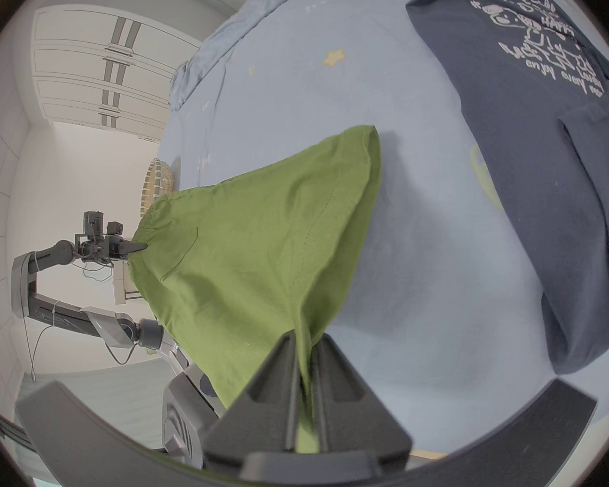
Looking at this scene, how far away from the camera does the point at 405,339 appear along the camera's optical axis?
0.123 meters

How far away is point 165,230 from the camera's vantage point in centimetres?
34.8

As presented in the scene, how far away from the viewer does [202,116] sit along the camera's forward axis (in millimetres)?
422

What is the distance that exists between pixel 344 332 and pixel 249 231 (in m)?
0.149

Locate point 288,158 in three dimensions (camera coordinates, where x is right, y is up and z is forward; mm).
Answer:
(-18, 95, 191)

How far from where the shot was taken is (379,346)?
0.443ft

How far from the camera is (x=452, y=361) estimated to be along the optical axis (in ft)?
0.323

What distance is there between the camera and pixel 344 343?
15.4cm

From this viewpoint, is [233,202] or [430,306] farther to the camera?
[233,202]

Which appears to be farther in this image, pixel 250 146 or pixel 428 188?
pixel 250 146

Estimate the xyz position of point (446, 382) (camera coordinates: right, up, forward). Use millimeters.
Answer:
(112, -110, 98)

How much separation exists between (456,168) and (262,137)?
0.801 ft

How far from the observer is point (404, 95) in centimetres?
12.5

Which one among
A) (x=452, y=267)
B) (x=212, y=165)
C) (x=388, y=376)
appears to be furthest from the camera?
(x=212, y=165)

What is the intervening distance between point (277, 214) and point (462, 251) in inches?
6.37

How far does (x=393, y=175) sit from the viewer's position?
135mm

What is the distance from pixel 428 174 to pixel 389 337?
13.4 centimetres

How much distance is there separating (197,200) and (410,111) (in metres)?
0.339

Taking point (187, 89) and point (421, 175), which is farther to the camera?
point (187, 89)

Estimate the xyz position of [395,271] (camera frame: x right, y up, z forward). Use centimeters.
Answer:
(7.2, -2.2, 13.2)

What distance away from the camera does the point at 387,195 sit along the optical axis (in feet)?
0.453

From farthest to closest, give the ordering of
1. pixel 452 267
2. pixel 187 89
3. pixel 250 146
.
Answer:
pixel 187 89, pixel 250 146, pixel 452 267

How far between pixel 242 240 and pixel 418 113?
225 millimetres
